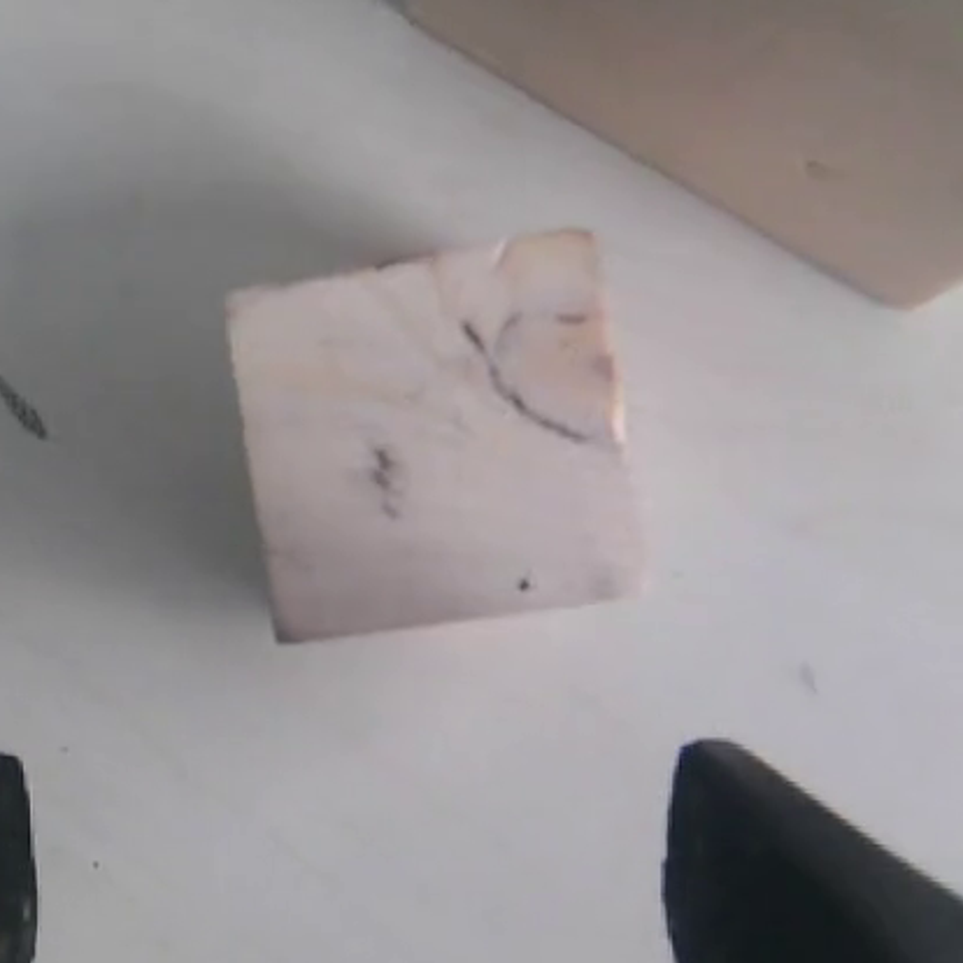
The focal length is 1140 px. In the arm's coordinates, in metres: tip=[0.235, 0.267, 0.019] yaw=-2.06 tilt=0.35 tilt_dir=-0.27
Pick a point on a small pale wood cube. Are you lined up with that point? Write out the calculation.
Small pale wood cube: pixel (436, 405)
Where the gripper would land: (363, 754)
Error right in the picture ≈ 0.009 m
Error up in the picture ≈ 0.045 m
Picture right, in the arm's axes = (cos(yaw), sin(yaw)) = (cos(-2.06), sin(-2.06)) = (-0.470, -0.883)
Picture up, in the arm's axes = (-sin(yaw), cos(yaw)) = (0.883, -0.470)
Move = error right * picture right + error up * picture up = 0.009 * (-0.470, -0.883) + 0.045 * (0.883, -0.470) = (0.036, -0.029) m
New position = tip + move = (0.235, 0.267) + (0.036, -0.029) = (0.271, 0.238) m
Length of the move = sqrt(0.036^2 + (-0.029)^2) = 0.046 m
Lined up (within 0.02 m)? 0.046 >= 0.02, so no
